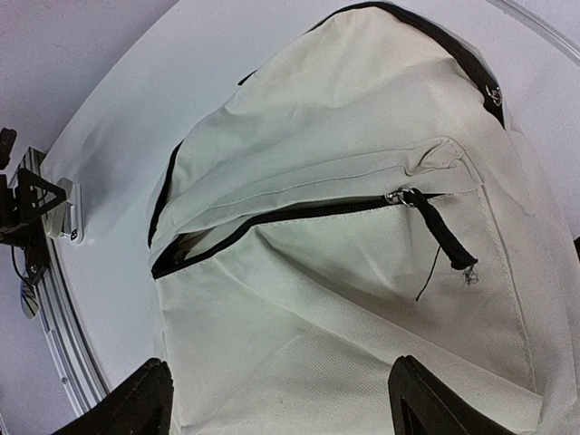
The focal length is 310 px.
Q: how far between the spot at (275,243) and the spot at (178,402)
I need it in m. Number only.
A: 0.143
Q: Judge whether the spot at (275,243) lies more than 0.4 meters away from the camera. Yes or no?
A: no
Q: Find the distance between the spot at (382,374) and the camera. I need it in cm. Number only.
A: 13.0
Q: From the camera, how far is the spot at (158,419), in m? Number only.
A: 0.081
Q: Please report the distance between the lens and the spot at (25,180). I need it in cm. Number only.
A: 28.3
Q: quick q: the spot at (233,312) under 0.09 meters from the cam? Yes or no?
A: no
